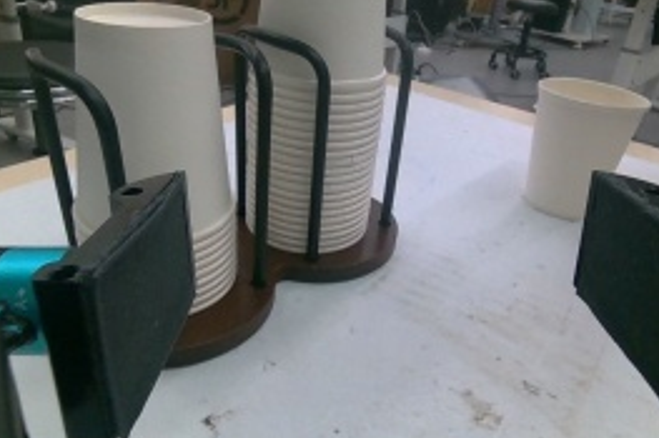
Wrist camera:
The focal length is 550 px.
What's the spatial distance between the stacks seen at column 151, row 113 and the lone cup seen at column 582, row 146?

The Euclidean distance from the stacks seen at column 151, row 113 to the lone cup seen at column 582, row 146 measures 0.291 m.

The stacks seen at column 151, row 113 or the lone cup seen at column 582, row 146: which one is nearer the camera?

Checking the stacks seen at column 151, row 113 against the lone cup seen at column 582, row 146, the one with less depth is the stacks.

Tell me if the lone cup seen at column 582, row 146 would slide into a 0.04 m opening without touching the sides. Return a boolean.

False

